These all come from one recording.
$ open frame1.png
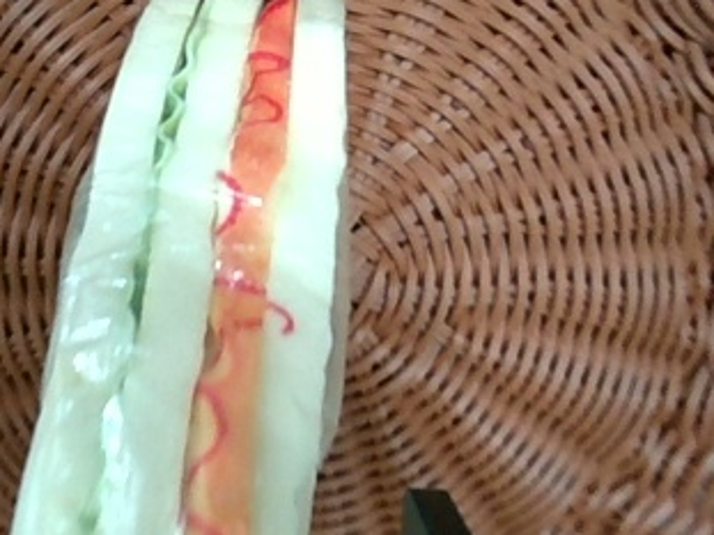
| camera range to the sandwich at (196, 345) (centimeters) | 15.4 |
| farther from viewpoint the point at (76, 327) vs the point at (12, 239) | point at (12, 239) |
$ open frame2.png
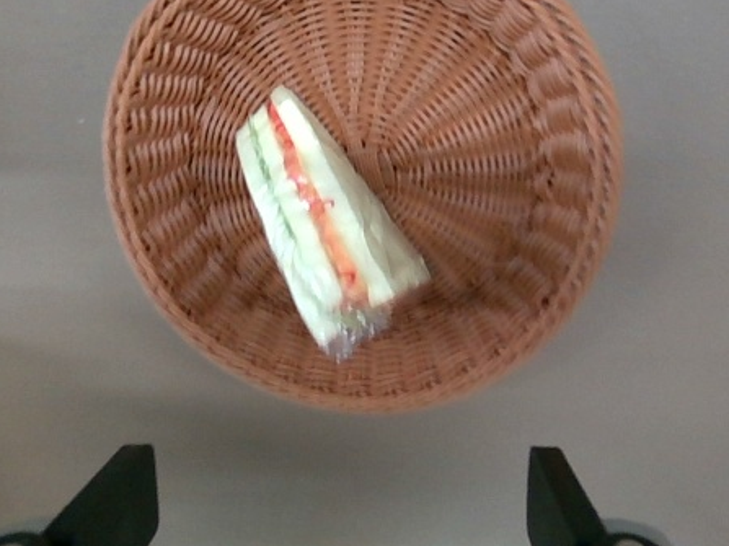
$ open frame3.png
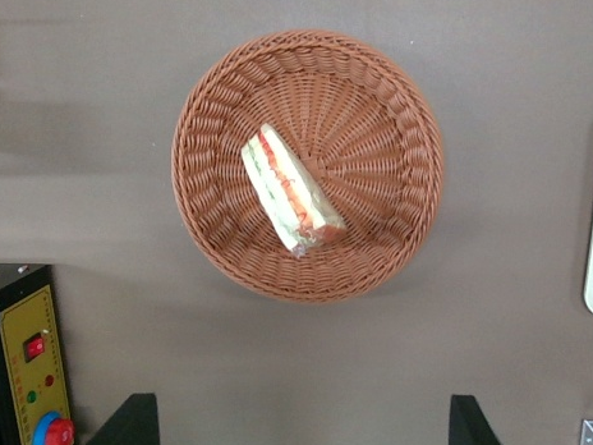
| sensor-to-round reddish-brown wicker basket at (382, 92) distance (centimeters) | 53.7 |
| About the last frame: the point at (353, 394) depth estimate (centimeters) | 64.8 |
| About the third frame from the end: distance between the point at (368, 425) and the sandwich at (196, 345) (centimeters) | 10.5 |
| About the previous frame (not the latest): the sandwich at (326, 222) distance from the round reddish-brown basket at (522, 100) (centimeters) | 14.6 |
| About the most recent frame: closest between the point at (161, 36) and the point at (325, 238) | point at (325, 238) |
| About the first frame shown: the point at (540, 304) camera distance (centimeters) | 24.9 |
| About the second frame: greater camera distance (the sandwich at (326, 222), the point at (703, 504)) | point at (703, 504) |
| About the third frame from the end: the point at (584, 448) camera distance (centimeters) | 25.9 |
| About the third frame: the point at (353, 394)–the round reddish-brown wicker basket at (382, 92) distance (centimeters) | 38.7 |
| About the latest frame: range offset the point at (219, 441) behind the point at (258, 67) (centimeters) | 14.2 |
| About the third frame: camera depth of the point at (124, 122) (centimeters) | 60.3 |
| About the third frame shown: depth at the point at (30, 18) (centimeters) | 59.0 |
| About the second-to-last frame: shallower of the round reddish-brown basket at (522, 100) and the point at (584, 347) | round reddish-brown basket at (522, 100) |
